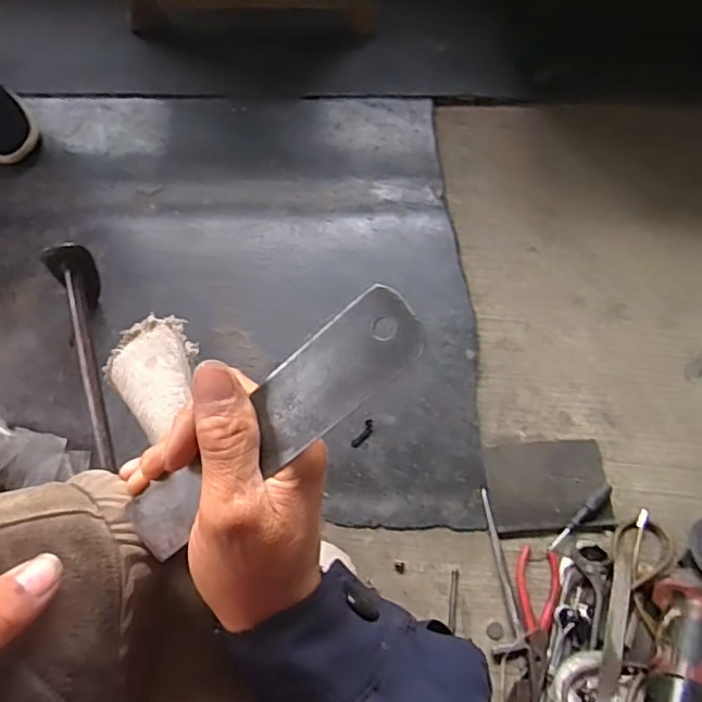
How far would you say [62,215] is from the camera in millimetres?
842

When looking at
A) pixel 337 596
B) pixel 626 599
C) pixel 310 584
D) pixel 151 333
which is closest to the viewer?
pixel 310 584

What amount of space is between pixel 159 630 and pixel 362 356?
0.17m

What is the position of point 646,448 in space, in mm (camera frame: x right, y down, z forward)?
(355, 125, 814)

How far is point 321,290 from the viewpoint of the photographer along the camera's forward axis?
86.4 cm

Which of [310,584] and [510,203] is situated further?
[510,203]

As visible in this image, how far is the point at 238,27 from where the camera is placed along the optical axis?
91.6 centimetres

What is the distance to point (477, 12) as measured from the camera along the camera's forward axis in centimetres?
94.0

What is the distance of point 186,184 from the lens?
88.8 cm

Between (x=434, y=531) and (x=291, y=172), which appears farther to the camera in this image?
(x=291, y=172)

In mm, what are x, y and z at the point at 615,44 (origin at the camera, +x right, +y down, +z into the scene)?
(339, -395, 936)

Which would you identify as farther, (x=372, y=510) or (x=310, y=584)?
(x=372, y=510)

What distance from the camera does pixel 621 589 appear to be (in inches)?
28.33

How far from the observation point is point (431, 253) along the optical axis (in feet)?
2.93

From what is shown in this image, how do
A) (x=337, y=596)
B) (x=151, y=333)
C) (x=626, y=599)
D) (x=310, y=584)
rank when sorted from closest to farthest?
(x=310, y=584) < (x=337, y=596) < (x=151, y=333) < (x=626, y=599)

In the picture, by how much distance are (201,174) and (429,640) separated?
75.0 centimetres

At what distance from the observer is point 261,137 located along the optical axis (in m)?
0.93

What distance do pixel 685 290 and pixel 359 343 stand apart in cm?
76.7

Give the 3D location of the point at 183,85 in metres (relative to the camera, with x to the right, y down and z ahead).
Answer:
(-0.247, -0.375, 0.940)

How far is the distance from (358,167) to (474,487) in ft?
1.51

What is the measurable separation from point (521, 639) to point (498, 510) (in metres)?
0.15

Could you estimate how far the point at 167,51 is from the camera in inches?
37.15

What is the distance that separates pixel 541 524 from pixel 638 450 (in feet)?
0.50
